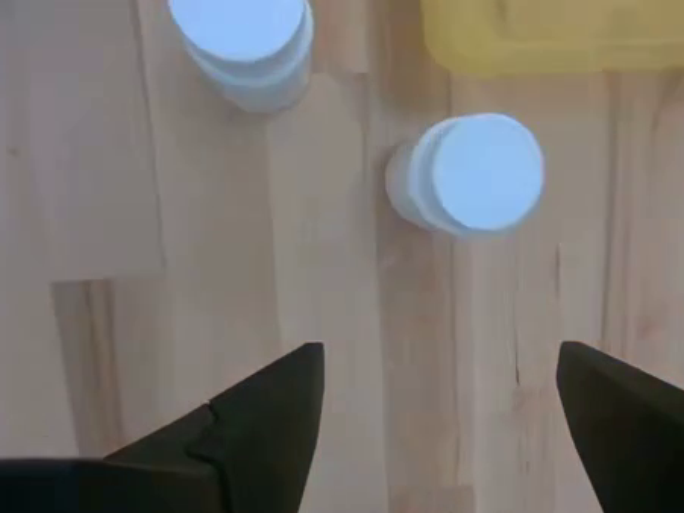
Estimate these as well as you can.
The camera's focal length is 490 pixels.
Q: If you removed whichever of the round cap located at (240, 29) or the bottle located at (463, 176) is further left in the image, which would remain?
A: the bottle
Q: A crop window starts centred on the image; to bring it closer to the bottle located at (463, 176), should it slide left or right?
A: right
